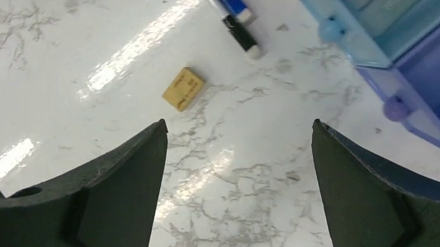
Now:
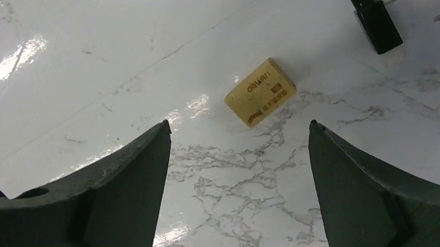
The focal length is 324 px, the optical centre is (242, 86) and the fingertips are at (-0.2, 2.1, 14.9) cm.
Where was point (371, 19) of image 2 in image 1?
[238, 33]
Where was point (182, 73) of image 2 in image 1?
[135, 85]
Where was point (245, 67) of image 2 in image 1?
[172, 75]
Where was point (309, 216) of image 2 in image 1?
[234, 176]
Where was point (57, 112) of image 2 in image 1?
[53, 128]
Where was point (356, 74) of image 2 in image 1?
[240, 69]
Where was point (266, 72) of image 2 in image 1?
[183, 73]
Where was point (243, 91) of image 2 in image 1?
[171, 88]
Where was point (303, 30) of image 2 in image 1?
[203, 47]
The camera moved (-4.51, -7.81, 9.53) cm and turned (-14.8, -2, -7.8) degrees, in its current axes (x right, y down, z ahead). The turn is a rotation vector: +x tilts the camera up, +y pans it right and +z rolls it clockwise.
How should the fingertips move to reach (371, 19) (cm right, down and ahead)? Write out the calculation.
Match in image 1: (238, 33)
Lens distortion: small
With the camera's turn undone = (238, 33) rotated by (14.8, 2, 7.8) degrees = (263, -58)
Shift in x = 263 - 371 = -108 px
Pixels from centre = 263 - 242 = 21 px
Depth = (focal length * move right - pixels from centre * move ahead) / shift = (324 * (-4.51) - 21 * 9.53) / (-108) = (-1461.24 - 200.13) / (-108) = -1661.37 / (-108) = 15.4 cm
Right of the camera = (x - centre x) * depth / focal length = (371 - 242) * 15.4 / 324 = 6.1 cm
Down from the camera = (y - centre y) * depth / focal length = (19 - 86) * 15.4 / 324 = -3.2 cm
Offset = (right, down, depth) - fingertips = (6.1, -3.2, 15.4) - (-0.2, 2.1, 14.9) = (6.3, -5.3, 0.5) cm
If I closed now, would that point be between the fingertips? no
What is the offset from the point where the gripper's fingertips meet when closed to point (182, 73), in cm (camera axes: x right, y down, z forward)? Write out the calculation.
Match in image 1: (135, 85)
Lens distortion: small
With the camera's turn undone = (135, 85) rotated by (14.8, 2, 7.8) degrees = (150, -14)
Shift in y = -14 - 73 = -87 px
Pixels from centre = -14 - 86 = -100 px
Depth = (focal length * move down - pixels from centre * move ahead) / shift = (324 * (-7.81) - (-100) * 9.53) / (-87) = (-2530.44 - (-953)) / (-87) = -1577.44 / (-87) = 18.1 cm
Right of the camera = (x - centre x) * depth / focal length = (182 - 242) * 18.1 / 324 = -3.4 cm
Down from the camera = (y - centre y) * depth / focal length = (73 - 86) * 18.1 / 324 = -0.7 cm
Offset = (right, down, depth) - fingertips = (-3.4, -0.7, 18.1) - (-0.2, 2.1, 14.9) = (-3.2, -2.8, 3.2) cm
If I closed now, would that point be between the fingertips? no
